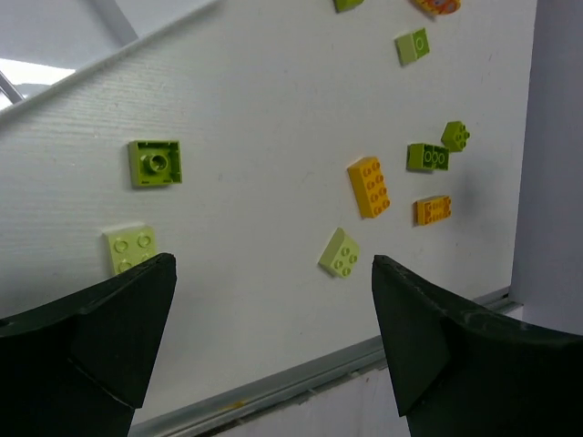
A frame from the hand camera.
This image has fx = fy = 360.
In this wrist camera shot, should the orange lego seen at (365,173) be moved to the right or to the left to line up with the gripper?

left

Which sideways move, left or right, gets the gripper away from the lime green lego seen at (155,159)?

right

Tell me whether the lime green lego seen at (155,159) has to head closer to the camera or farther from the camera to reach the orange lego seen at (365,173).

farther

